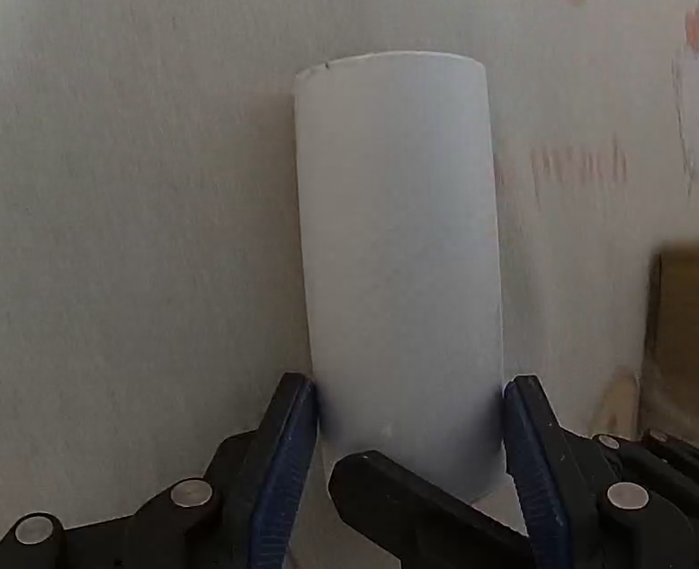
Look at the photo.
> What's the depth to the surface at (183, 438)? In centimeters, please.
Approximately 11.9 centimeters.
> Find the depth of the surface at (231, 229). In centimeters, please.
Its depth is about 12.2 centimeters.
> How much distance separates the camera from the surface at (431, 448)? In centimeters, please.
Roughly 10.8 centimeters.
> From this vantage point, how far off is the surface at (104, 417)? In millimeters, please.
108 millimeters from the camera.
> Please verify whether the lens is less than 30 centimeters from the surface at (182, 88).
Yes
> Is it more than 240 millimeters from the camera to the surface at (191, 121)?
No
